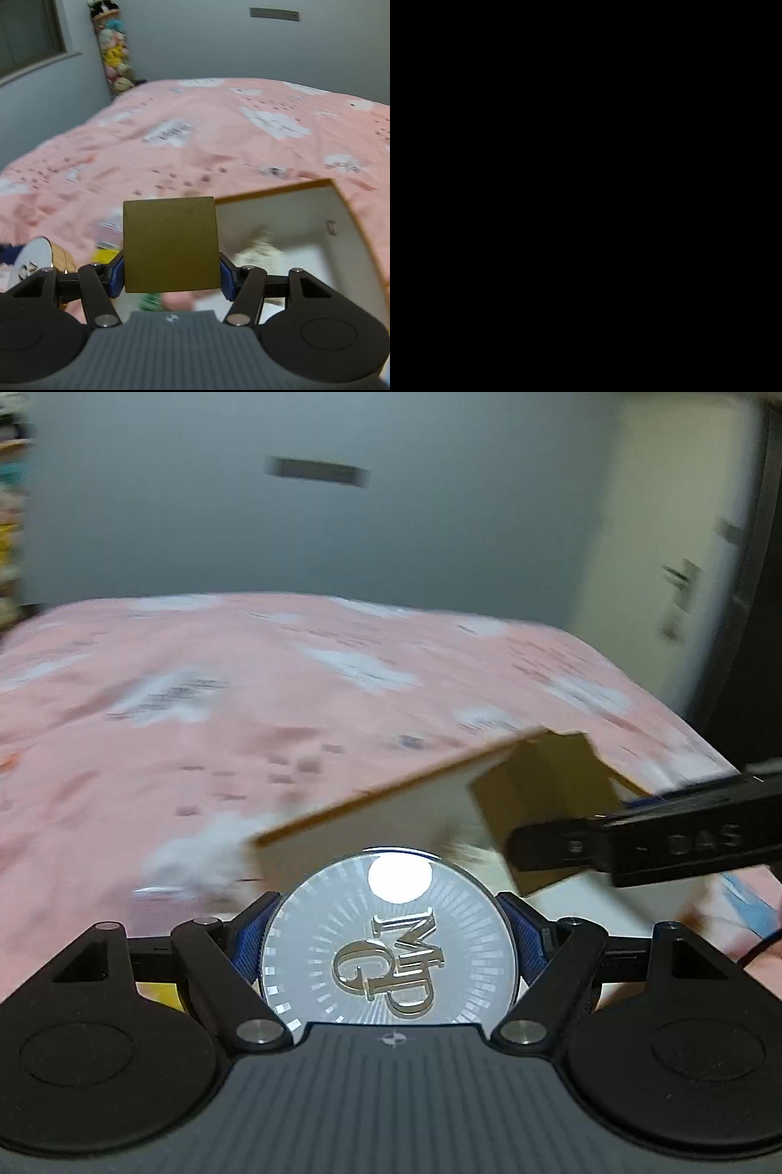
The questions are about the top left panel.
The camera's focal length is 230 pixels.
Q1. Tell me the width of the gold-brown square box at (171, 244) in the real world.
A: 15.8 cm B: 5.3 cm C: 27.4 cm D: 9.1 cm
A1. B

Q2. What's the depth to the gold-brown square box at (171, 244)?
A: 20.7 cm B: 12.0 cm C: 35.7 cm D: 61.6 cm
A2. B

